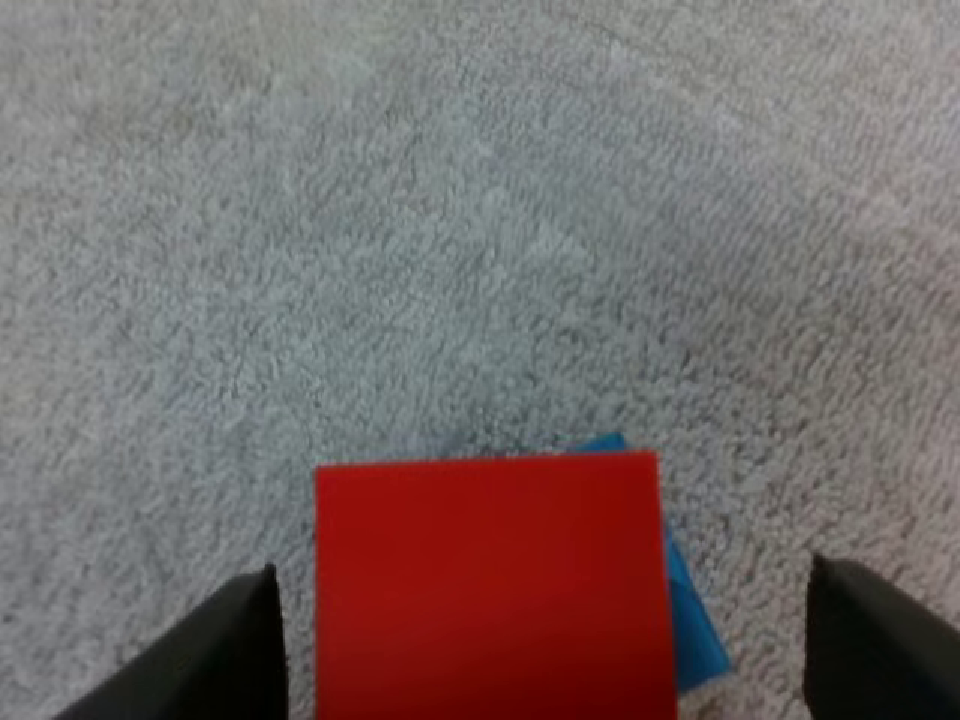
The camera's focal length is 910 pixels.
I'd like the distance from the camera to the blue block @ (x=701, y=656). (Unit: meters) About 0.135 m
